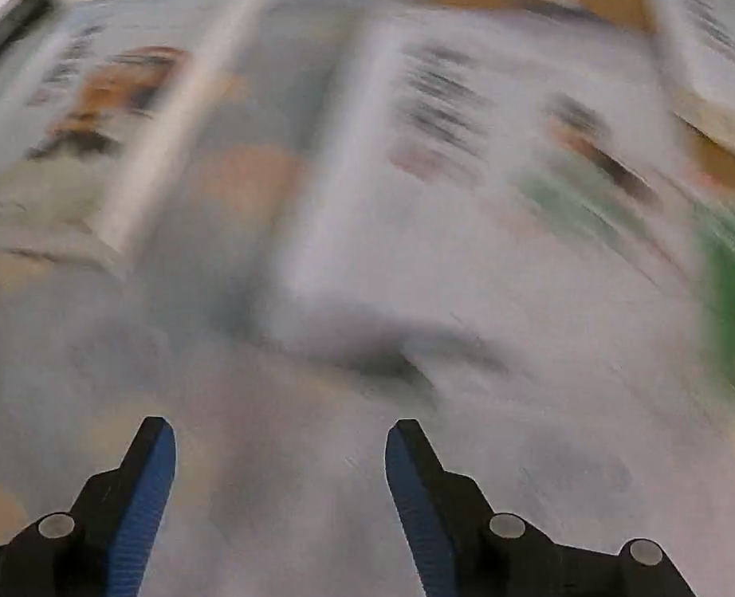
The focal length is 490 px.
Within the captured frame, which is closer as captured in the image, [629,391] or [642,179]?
[629,391]

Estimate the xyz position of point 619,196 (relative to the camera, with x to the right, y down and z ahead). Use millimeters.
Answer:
(110, -43, 190)

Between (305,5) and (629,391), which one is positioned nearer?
(629,391)

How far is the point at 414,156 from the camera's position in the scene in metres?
0.21

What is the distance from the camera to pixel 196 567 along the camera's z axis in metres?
0.15

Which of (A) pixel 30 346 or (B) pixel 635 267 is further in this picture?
(A) pixel 30 346

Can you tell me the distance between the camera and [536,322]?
17.7cm

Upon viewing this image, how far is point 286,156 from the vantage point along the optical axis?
22.5 centimetres

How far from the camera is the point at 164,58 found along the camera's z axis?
248mm

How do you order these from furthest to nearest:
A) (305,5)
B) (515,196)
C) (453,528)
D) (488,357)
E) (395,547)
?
(305,5) → (515,196) → (488,357) → (395,547) → (453,528)

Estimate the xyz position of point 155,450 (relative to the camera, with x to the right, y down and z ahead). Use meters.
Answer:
(-0.045, 0.033, 0.096)

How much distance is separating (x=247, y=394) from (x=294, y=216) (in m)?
0.08

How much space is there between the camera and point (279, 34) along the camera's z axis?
276mm

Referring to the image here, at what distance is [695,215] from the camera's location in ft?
0.59

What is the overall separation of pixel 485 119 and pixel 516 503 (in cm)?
16.0

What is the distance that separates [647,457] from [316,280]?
0.479 feet

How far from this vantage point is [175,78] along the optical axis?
23.6cm

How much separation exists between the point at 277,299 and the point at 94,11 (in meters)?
0.31

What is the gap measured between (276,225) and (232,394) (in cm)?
7.5

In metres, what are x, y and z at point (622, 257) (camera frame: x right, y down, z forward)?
(0.104, -0.016, 0.180)

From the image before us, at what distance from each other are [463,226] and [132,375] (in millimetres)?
150

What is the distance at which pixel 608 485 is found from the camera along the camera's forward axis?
0.492ft

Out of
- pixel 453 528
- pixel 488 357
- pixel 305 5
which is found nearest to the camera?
pixel 453 528
